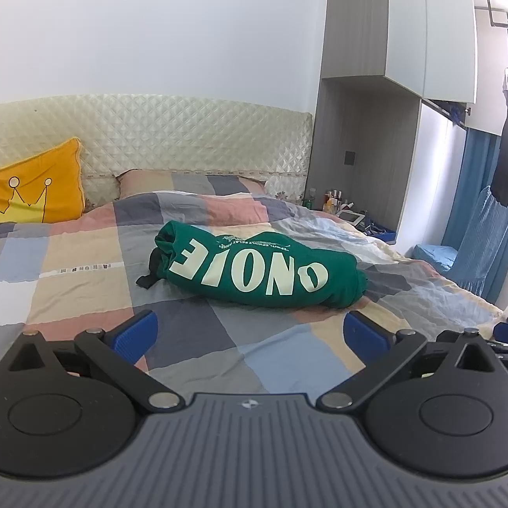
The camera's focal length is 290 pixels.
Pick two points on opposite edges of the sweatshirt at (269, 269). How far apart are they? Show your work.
Actual span ≈ 51.8 cm
Opposite edges: (154, 251), (365, 285)
Span in the image = √((365 − 154)² + (285 − 251)²) = 214 px
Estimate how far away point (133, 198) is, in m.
0.985
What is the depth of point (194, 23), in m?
1.110
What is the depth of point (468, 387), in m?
0.053
